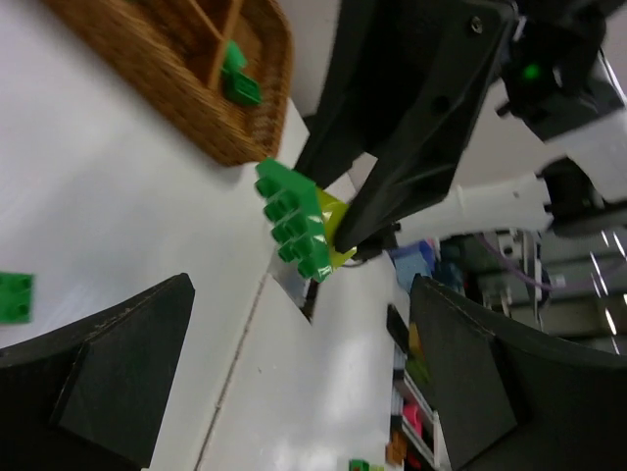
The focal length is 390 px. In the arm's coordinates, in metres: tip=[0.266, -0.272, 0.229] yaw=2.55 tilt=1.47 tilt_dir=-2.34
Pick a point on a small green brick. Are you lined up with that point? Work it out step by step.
Small green brick: pixel (16, 285)
Where the gripper would land, going straight down: (13, 349)
Error right in the picture ≈ -0.023 m
Error up in the picture ≈ 0.032 m
Picture right, in the arm's axes = (cos(yaw), sin(yaw)) = (cos(2.55), sin(2.55)) = (-0.830, 0.558)
Picture up, in the arm's axes = (-sin(yaw), cos(yaw)) = (-0.558, -0.830)
Move = error right · picture right + error up · picture up = -0.023 · (-0.830, 0.558) + 0.032 · (-0.558, -0.830) = (0.001, -0.039) m
Goal = tip + move = (0.266, -0.272) + (0.001, -0.039) = (0.267, -0.311) m
Length of the move = √(0.001² + (-0.039)²) = 0.039 m
Lined up (within 0.02 m)? 0.039 ≥ 0.02, so no
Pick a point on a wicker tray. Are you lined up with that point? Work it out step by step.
Wicker tray: pixel (174, 39)
Where the gripper would land, going straight down: (13, 349)
Error right in the picture ≈ 0.041 m
Error up in the picture ≈ 0.351 m
Picture right, in the arm's axes = (cos(yaw), sin(yaw)) = (cos(2.55), sin(2.55)) = (-0.830, 0.558)
Picture up, in the arm's axes = (-sin(yaw), cos(yaw)) = (-0.558, -0.830)
Move = error right · picture right + error up · picture up = 0.041 · (-0.830, 0.558) + 0.351 · (-0.558, -0.830) = (-0.230, -0.268) m
Goal = tip + move = (0.266, -0.272) + (-0.230, -0.268) = (0.036, -0.540) m
Length of the move = √((-0.230)² + (-0.268)²) = 0.353 m
Lined up (within 0.02 m)? 0.353 ≥ 0.02, so no
